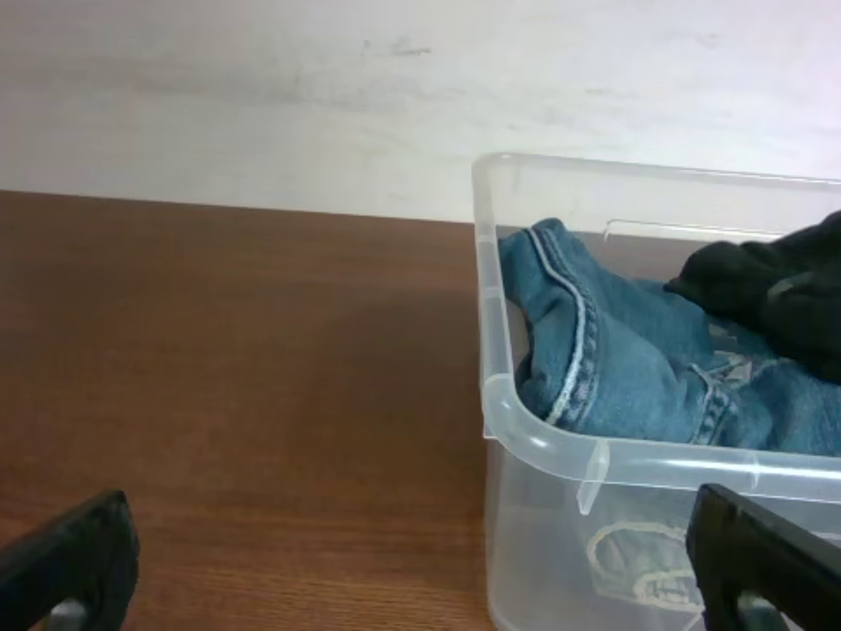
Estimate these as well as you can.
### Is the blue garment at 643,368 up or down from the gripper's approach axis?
Down.

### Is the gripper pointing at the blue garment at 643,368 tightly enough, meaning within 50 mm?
Nope

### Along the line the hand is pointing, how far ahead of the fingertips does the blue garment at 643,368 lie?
4.4 in forward.

